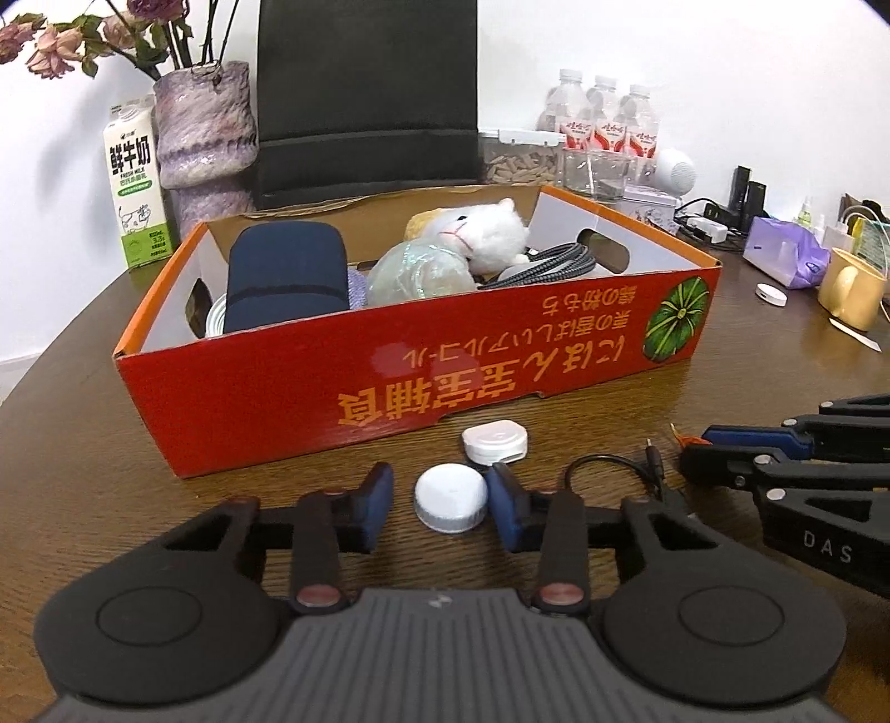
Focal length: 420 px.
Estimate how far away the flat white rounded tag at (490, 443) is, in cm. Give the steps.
Physical size ≈ 2.8 cm
Opposite edges: (464, 449), (528, 437)
Size in the image = √((528 - 464)² + (449 - 437)²) = 65 px
Distance from the camera = focal length · physical size / size in the image = 420 · 2.8 / 65 = 18.1 cm
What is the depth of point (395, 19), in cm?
33.4
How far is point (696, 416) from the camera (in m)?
0.20
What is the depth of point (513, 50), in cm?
45.2
